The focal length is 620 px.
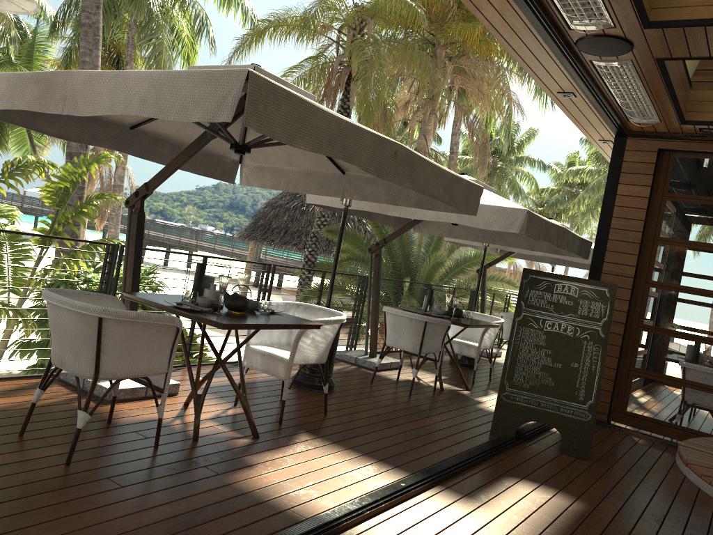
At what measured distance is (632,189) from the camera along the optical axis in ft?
20.7

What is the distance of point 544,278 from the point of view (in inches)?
208

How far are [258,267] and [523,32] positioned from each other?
114 feet

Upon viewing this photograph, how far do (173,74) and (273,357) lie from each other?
90.3 inches

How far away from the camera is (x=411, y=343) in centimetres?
595

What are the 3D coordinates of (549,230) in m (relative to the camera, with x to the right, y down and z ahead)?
(1.79, -0.24, 5.71)

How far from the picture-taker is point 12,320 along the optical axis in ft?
30.7

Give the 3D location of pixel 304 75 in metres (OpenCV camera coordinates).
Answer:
(-1.23, -4.28, 14.69)

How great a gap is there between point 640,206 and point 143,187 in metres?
4.77

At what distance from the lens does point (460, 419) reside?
5.34m

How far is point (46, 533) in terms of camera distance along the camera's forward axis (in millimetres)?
2344

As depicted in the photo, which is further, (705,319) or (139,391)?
(705,319)

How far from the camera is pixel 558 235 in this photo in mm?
5968

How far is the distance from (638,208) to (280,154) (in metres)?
3.69

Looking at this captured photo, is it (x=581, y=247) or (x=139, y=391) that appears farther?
(x=581, y=247)

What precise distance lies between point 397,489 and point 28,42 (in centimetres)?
3433

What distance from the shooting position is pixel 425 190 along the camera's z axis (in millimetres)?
3610

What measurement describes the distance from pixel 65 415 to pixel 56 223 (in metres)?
6.26

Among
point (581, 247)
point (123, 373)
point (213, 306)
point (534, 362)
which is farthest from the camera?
point (581, 247)

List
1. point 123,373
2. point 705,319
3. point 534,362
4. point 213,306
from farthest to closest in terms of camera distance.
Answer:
point 705,319, point 534,362, point 213,306, point 123,373

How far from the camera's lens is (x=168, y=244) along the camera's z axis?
46562 millimetres

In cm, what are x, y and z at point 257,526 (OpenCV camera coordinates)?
(-43, 119, 271)

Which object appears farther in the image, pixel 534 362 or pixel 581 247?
pixel 581 247
